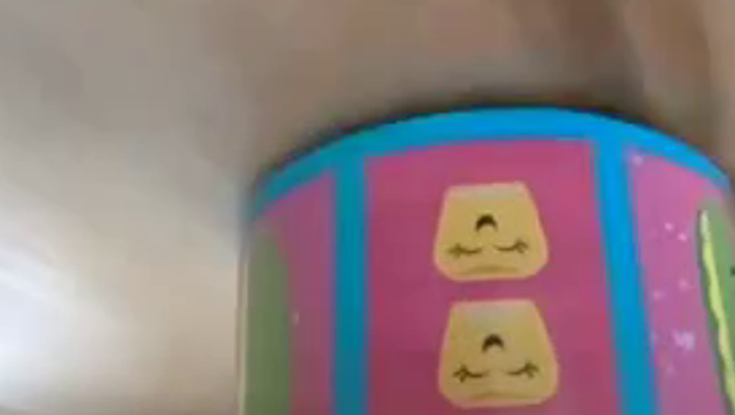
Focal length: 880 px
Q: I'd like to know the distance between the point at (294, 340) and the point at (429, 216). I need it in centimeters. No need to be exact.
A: My estimate is 2 cm.
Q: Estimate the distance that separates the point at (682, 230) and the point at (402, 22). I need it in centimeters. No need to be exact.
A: My estimate is 3 cm.
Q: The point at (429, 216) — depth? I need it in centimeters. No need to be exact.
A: Depth: 8 cm.
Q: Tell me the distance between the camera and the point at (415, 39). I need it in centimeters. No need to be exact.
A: Estimated at 8 cm.
